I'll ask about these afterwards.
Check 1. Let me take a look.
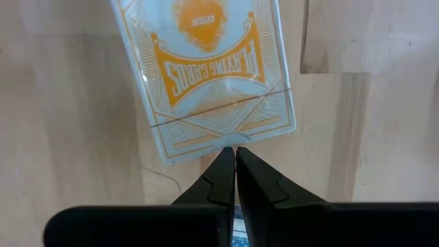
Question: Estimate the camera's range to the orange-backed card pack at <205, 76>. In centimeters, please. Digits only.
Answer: 9.9

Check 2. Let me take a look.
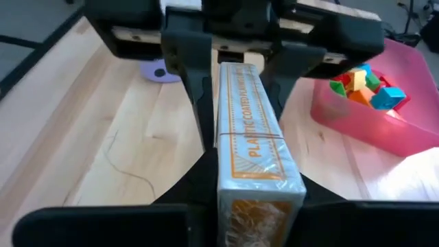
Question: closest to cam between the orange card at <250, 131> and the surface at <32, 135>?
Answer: orange card at <250, 131>

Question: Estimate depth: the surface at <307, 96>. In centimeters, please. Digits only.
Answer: 40.3

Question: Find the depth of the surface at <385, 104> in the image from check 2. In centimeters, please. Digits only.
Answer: 35.2

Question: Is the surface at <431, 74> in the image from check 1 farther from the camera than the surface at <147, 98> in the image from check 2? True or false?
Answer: False.

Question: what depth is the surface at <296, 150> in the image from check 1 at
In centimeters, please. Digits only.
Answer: 14.5

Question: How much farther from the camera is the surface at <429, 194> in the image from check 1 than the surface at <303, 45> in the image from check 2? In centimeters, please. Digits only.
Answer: 3.4

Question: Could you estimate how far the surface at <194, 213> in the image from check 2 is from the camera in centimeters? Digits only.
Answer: 4.5

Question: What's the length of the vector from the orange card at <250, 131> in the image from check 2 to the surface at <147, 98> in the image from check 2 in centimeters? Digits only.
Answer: 28.1

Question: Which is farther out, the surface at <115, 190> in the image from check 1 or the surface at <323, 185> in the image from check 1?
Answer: surface at <323, 185> in the image from check 1

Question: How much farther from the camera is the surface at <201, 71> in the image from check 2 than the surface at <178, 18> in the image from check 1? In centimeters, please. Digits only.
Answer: 4.5

